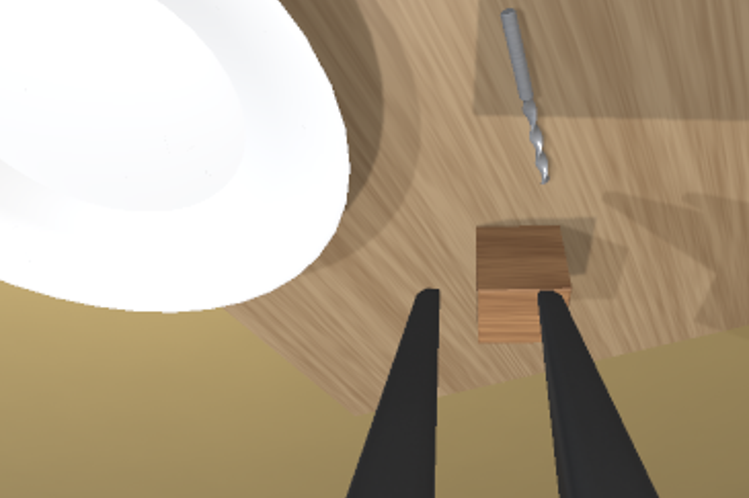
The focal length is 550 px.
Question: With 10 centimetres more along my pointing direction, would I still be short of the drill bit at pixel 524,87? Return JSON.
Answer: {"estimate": false}

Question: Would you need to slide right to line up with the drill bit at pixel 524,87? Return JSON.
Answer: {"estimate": true}

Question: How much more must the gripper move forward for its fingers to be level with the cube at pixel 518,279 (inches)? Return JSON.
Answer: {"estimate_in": 1.5}

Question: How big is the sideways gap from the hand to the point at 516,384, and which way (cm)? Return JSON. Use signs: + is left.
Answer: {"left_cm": -2.3}

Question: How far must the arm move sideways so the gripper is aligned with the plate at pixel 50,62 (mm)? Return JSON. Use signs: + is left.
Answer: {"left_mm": 123}

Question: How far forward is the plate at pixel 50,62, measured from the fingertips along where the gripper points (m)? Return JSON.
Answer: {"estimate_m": 0.061}

